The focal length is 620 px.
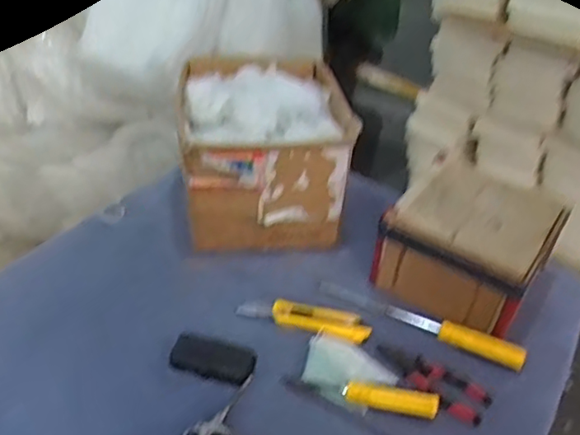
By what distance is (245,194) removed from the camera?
0.933 m

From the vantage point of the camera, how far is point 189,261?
38.07 inches

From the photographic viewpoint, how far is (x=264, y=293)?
3.036 ft

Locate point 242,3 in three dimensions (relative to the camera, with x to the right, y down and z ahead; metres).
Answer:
(-0.115, -0.520, 1.510)

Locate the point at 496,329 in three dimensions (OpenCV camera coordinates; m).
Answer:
(0.290, 0.157, 0.873)

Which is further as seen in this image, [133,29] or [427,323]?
[133,29]

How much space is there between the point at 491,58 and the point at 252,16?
2.804ft

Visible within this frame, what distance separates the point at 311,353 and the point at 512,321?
28.2 centimetres

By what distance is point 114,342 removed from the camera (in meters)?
0.854

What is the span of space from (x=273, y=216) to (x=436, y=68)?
4.285 feet

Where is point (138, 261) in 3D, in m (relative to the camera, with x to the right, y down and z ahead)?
(-0.231, 0.067, 0.946)

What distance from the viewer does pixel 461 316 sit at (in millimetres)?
888

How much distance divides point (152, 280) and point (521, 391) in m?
0.540

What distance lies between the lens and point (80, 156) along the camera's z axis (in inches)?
62.51

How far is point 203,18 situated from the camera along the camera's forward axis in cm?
142.5

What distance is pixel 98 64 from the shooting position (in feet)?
4.683

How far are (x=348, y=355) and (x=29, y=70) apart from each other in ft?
3.613

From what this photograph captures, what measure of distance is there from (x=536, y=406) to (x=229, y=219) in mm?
508

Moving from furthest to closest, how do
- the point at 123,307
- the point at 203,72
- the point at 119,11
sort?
1. the point at 119,11
2. the point at 203,72
3. the point at 123,307

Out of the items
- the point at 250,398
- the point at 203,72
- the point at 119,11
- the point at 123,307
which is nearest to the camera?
the point at 250,398

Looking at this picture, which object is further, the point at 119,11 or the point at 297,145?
the point at 119,11

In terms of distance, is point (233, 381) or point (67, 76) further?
point (67, 76)

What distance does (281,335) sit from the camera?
0.864 metres
